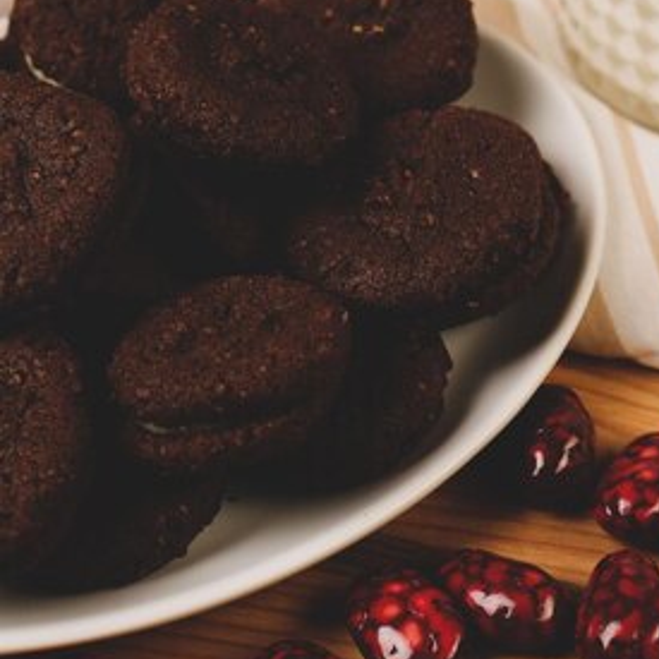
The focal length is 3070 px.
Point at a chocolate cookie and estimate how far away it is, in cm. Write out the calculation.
Pixel: (427, 216)
Edge pixels: (312, 281), (537, 154)
Size in the image = √((537 - 312)² + (281 - 154)²) = 258 px
Physical size ≈ 4.8 cm
Distance from the camera = focal length · physical size / size in the image = 3070 · 4.8 / 258 = 57.1 cm
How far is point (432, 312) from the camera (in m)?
0.56
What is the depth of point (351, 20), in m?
0.61
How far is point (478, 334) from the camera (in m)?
0.59
